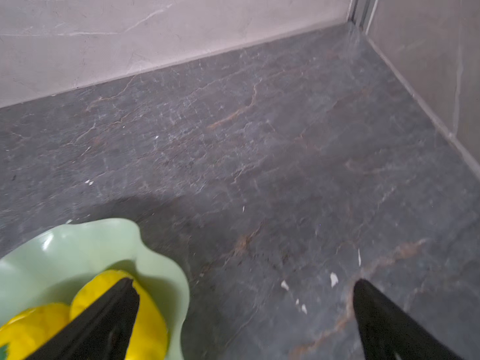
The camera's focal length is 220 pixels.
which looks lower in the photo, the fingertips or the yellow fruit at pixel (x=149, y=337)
In the photo, the yellow fruit at pixel (x=149, y=337) appears lower than the fingertips.
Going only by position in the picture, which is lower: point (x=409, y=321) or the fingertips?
Point (x=409, y=321) is lower in the picture.
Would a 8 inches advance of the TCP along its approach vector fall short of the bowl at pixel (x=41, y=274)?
no
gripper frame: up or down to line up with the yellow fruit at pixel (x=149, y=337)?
Move the gripper down.
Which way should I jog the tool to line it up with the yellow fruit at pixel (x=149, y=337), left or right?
The yellow fruit at pixel (x=149, y=337)? left.
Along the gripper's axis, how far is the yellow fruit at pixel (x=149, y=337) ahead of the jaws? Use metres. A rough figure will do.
That'd be 0.03 metres.
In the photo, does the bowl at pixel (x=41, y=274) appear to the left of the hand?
yes
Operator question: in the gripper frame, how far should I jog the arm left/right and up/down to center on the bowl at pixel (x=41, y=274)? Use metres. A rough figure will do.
Shift 0.21 metres left and 0.12 metres down.
